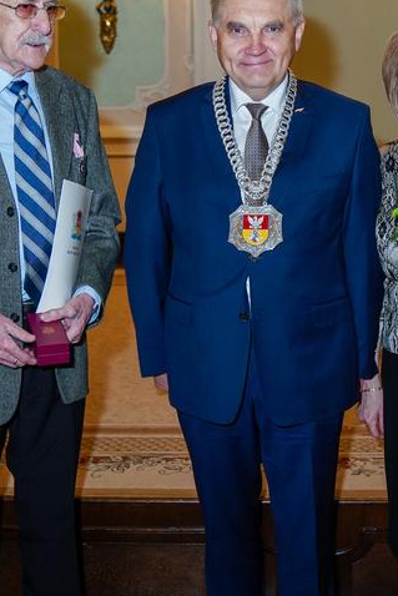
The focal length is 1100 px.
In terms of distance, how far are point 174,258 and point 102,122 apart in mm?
4902

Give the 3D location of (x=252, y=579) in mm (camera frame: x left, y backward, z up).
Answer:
(-122, -2527, -635)

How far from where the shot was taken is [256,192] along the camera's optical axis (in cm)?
229

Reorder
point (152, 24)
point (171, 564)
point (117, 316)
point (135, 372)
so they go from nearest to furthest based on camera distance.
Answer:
point (171, 564) < point (135, 372) < point (117, 316) < point (152, 24)

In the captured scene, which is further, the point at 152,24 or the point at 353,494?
the point at 152,24

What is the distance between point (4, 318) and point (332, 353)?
0.69m

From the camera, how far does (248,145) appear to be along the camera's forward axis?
232 cm

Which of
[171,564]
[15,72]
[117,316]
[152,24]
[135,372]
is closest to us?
[15,72]

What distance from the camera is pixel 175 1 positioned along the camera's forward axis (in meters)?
7.00

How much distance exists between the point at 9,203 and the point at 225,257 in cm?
46

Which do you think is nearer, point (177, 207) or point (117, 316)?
point (177, 207)

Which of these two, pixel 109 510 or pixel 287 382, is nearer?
pixel 287 382

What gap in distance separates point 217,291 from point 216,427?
0.99 feet

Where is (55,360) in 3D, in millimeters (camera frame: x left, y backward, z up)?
(274, -2120, -119)

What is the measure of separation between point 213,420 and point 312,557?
0.38 metres

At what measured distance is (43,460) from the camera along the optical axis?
2.37 meters

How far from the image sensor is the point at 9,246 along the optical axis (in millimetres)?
2200

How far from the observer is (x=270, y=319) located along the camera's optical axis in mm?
2290

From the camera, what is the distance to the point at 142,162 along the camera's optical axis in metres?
2.39

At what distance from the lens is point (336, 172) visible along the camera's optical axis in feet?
7.57

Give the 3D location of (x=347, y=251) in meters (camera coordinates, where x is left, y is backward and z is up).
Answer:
(-0.32, -2.37, 0.10)

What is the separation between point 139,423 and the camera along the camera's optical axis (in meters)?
3.90
